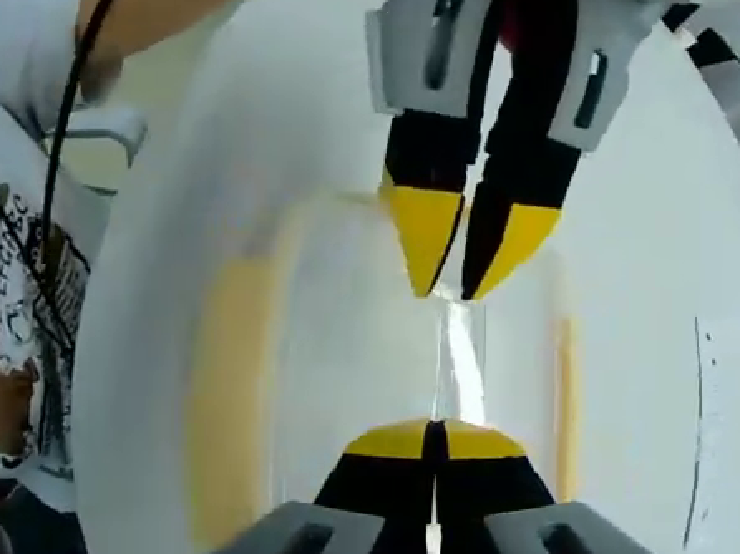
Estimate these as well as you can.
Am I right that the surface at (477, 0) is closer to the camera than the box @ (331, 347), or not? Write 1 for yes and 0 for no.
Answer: 1
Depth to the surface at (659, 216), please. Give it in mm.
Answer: 306 mm or so.
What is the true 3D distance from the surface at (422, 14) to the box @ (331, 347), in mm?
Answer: The distance is about 176 mm.
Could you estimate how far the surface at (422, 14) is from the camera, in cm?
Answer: About 7.0 cm from the camera.
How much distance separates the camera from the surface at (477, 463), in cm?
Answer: Roughly 7.7 cm from the viewpoint.
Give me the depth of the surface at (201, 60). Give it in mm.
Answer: Roughly 253 mm.
